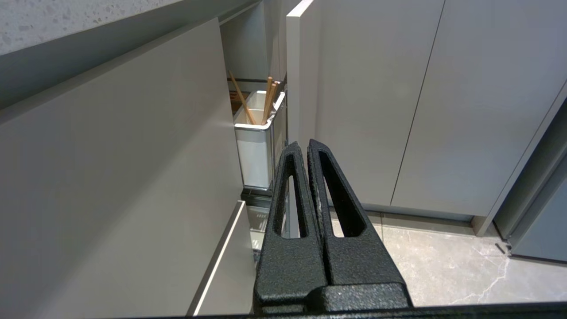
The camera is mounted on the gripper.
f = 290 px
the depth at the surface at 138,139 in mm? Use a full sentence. The distance between the camera and the surface at 138,139 comes out to 262 mm.
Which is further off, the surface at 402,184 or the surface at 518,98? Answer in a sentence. Of the pair the surface at 402,184 and the surface at 518,98, the one farther out is the surface at 402,184.
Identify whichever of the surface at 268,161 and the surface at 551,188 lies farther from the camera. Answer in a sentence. Between the surface at 268,161 and the surface at 551,188, the greater distance from the camera belongs to the surface at 551,188.
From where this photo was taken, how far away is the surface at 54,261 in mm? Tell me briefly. The surface at 54,261 sits 192 mm from the camera.
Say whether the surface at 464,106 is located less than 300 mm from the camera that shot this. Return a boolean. False
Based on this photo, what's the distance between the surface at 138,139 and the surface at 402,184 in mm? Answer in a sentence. The straight-line distance between the surface at 138,139 and the surface at 402,184 is 885 mm.
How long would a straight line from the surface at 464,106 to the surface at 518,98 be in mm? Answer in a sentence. The distance of the surface at 464,106 from the surface at 518,98 is about 122 mm.
